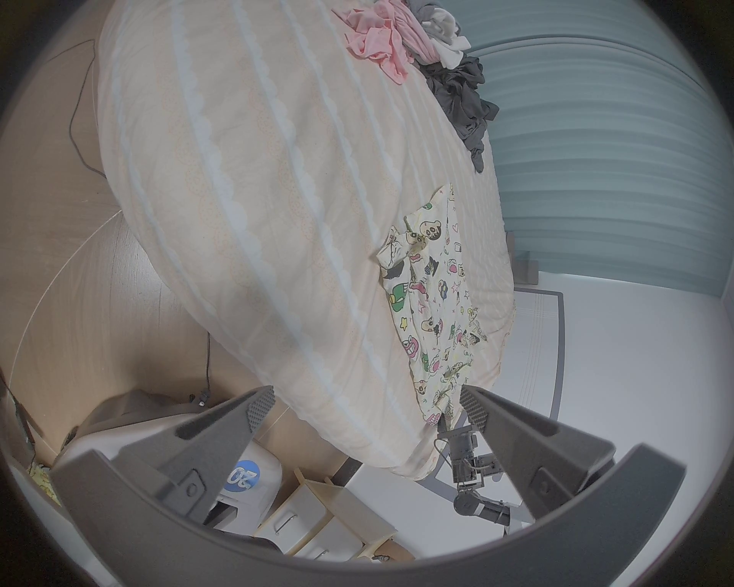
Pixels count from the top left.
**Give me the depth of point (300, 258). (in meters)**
0.188 m from the camera.

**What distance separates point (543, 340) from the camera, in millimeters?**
927 mm, roughly.

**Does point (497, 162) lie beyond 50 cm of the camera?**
Yep.

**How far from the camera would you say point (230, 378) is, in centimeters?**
Approximately 49.9 cm.

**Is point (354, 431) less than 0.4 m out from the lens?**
Yep.

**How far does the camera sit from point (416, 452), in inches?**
Somewhere near 19.2 in.

